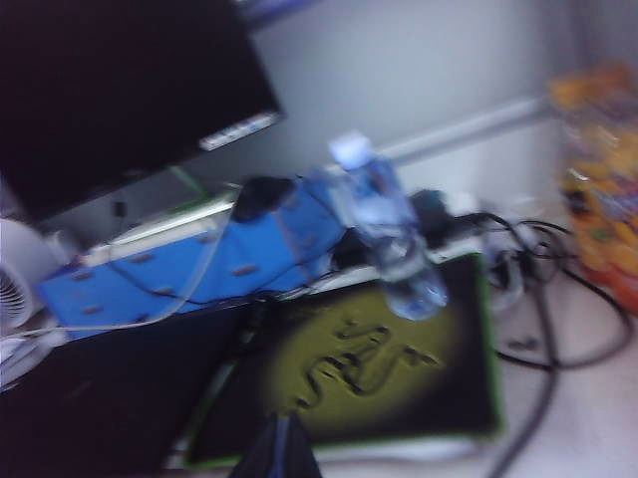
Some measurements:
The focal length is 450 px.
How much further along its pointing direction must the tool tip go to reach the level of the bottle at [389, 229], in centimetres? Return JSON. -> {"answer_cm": 29.6}
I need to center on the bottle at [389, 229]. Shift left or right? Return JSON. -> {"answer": "right"}
